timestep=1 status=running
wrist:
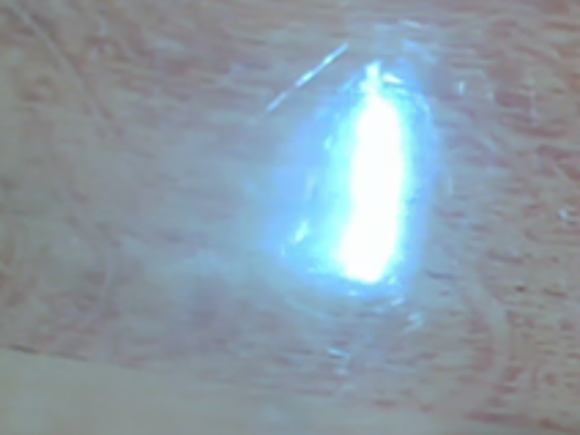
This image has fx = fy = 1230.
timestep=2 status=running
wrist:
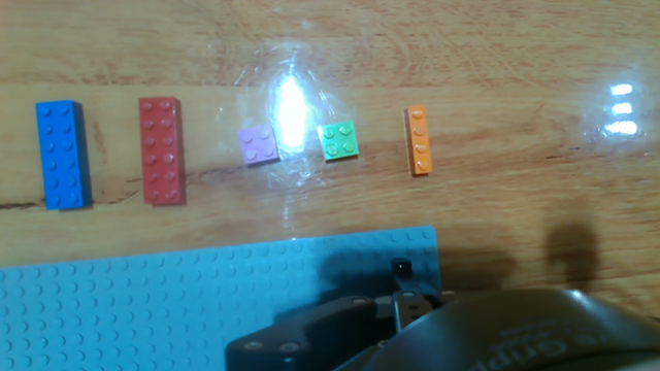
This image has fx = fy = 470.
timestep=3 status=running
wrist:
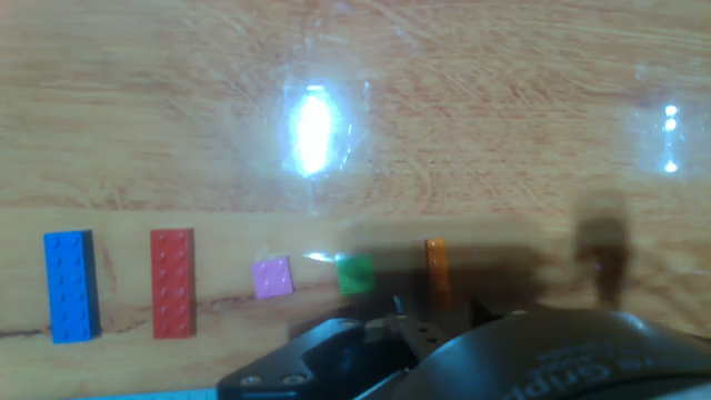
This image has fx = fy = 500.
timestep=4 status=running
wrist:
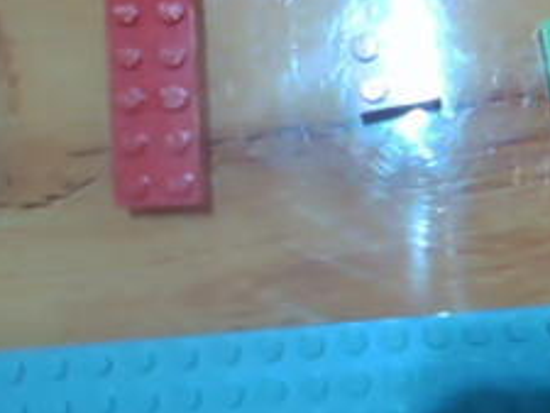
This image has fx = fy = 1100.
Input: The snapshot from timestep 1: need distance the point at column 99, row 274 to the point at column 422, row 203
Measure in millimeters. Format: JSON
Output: {"result_mm": 59}
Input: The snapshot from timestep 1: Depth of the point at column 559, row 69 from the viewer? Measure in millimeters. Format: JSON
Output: {"result_mm": 223}
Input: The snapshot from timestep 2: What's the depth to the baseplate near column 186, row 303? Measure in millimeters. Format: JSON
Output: {"result_mm": 219}
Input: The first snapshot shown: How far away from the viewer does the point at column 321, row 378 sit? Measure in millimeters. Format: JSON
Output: {"result_mm": 222}
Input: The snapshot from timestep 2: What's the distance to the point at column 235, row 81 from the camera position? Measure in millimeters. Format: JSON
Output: {"result_mm": 223}
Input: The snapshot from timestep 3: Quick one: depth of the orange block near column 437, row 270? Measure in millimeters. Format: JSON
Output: {"result_mm": 236}
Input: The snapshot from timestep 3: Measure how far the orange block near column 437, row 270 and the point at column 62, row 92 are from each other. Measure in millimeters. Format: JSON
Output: {"result_mm": 189}
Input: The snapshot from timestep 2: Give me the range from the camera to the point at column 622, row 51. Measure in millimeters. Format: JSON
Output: {"result_mm": 234}
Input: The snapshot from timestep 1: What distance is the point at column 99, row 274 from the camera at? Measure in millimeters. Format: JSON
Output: {"result_mm": 228}
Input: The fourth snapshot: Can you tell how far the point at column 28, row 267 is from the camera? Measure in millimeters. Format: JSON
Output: {"result_mm": 224}
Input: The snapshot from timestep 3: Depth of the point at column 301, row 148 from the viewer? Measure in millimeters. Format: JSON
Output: {"result_mm": 234}
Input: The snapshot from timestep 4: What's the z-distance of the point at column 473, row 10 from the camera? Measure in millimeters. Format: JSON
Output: {"result_mm": 214}
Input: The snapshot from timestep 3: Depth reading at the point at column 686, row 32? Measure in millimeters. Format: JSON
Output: {"result_mm": 244}
